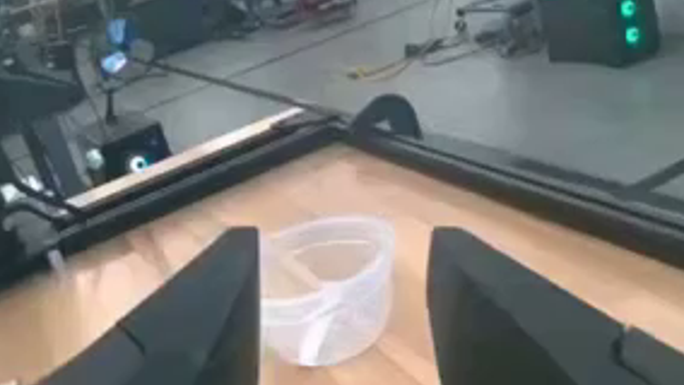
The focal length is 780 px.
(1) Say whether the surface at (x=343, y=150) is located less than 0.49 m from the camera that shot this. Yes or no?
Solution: no
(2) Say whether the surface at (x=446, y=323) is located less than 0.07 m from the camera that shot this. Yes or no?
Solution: no
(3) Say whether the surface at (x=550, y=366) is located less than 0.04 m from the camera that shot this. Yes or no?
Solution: no
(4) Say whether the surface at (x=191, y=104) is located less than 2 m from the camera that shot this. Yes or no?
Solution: no
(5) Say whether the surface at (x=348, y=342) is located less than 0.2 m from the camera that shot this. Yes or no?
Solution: no
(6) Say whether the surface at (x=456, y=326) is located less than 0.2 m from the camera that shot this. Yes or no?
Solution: yes
